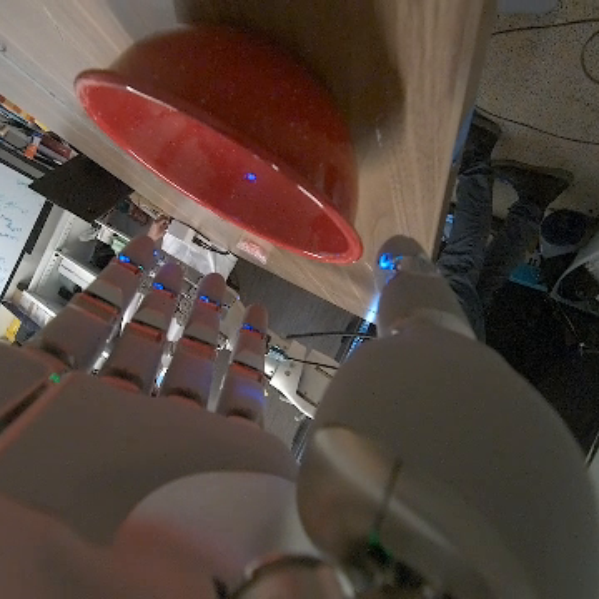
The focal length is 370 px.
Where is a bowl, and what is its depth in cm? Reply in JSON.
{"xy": [205, 100], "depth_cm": 13.1}
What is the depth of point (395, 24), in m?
0.12
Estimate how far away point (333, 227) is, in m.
0.22
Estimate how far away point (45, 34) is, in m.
0.28
